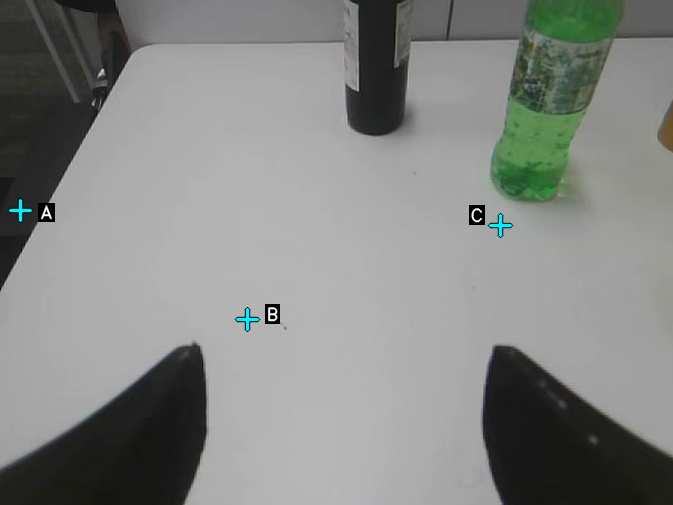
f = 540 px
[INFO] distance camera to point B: 38.1 centimeters
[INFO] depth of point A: 53.0 centimeters
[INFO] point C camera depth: 44.4 centimeters
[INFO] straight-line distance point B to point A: 29.9 centimeters
